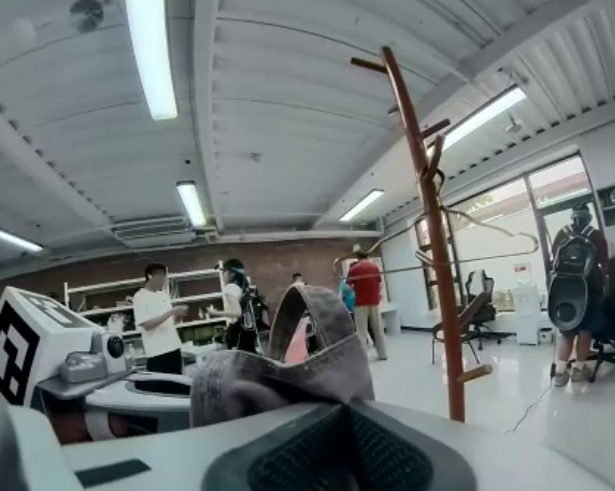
does the camera sit more than 5 m from the spot at pixel [370, 349]
A: Yes
B: No
B
farther from camera: the spot at pixel [283, 133] or the spot at pixel [381, 256]?
A: the spot at pixel [381, 256]
B: the spot at pixel [283, 133]
A
Estimate depth: the spot at pixel [449, 169].
A: 1.56 m
B: 3.15 m
C: 12.73 m
D: 6.33 m
B
